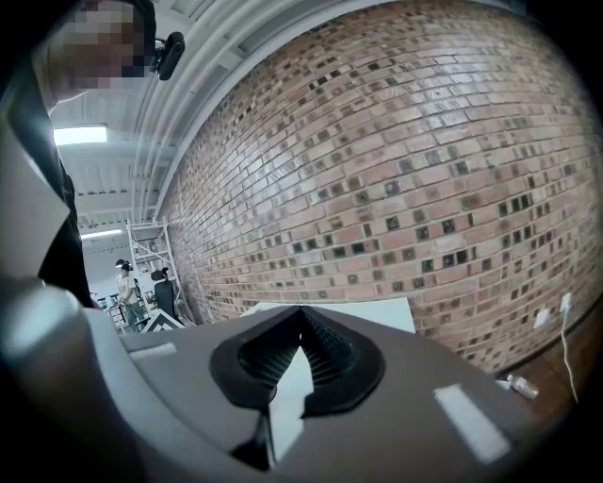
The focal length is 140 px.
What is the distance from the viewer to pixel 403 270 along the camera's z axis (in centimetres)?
45.5

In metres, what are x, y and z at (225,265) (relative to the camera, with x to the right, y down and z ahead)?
(-0.577, 0.198, 0.990)

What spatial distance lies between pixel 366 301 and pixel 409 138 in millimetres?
648

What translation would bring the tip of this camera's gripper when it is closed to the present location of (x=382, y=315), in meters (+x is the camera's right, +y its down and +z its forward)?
(0.289, 0.214, 0.318)

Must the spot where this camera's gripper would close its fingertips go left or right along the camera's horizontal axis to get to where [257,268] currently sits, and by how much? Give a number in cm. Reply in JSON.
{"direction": "left", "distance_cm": 25.8}

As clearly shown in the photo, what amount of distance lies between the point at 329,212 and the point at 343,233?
100 mm

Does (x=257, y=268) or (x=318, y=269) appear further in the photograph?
(x=257, y=268)

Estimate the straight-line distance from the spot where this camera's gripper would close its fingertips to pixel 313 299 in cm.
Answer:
60.9

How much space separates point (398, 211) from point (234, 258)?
96.1 centimetres

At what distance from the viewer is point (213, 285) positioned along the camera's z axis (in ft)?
3.826

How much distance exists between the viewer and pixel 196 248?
1236mm

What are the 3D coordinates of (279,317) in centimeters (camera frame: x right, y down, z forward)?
(-1.5, 5.2, 8.6)

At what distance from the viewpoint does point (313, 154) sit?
0.552 m

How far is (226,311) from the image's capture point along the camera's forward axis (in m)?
1.132

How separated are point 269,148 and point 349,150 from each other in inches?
15.86

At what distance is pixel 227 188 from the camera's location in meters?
0.852

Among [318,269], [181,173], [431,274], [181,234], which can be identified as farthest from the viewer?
[181,234]

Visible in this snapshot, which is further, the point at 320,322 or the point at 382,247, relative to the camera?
the point at 382,247

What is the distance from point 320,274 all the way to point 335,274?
0.069 m

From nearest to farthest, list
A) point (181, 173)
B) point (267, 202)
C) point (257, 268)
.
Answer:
point (267, 202), point (257, 268), point (181, 173)

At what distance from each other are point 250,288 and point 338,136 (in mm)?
969

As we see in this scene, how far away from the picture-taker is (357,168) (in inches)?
18.91

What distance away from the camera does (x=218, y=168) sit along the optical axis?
0.883 meters

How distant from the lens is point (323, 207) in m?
0.569

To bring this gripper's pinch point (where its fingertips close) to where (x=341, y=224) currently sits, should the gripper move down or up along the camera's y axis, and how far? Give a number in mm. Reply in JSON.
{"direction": "up", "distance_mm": 109}

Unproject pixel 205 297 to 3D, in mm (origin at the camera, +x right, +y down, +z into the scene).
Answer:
(-1058, 641, 1329)

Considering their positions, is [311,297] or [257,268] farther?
[257,268]
